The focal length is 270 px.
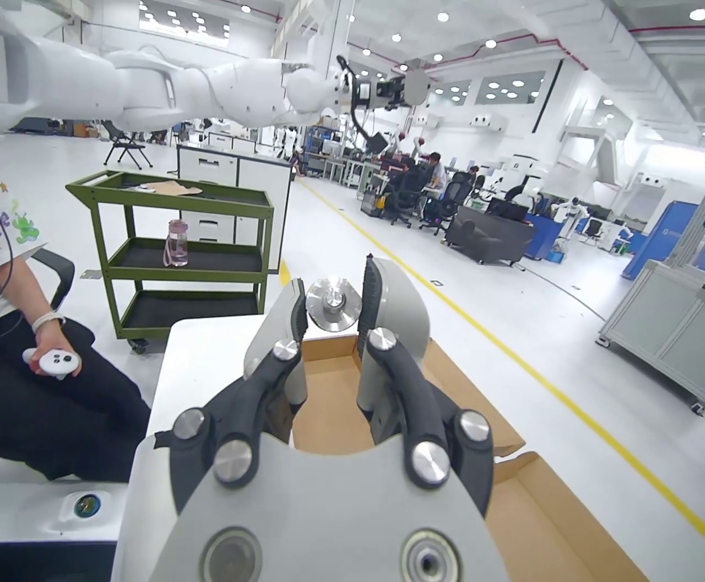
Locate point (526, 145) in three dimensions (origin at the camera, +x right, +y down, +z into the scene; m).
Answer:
(3.306, -2.460, 4.550)

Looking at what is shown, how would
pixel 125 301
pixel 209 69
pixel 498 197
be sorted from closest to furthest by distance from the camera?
pixel 209 69 → pixel 125 301 → pixel 498 197

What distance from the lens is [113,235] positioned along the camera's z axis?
2092 mm

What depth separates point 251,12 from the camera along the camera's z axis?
16.686 feet

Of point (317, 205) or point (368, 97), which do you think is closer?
point (368, 97)

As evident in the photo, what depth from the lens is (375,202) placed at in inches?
161.63

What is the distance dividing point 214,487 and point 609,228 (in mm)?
6521

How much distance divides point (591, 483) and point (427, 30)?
21.793 feet

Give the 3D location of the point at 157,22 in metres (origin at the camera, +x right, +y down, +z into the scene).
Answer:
(-3.870, -5.382, 4.902)

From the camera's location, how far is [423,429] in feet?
0.209

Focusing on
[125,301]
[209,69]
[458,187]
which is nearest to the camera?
[209,69]

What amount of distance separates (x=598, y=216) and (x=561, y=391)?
4.828 metres

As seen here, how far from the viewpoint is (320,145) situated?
18.463 feet

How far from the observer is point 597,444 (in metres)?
1.156

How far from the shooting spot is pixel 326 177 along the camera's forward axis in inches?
230.81

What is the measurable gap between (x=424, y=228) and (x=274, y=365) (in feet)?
14.111

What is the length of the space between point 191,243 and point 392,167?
3533mm

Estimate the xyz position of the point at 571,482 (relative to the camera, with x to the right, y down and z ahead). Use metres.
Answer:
(0.934, 0.826, 0.974)

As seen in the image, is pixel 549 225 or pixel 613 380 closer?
pixel 613 380

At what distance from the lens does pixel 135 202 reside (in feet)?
3.024

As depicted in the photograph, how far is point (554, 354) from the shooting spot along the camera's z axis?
5.758 ft

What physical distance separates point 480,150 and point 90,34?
842.3 cm

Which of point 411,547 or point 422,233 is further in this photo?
point 422,233
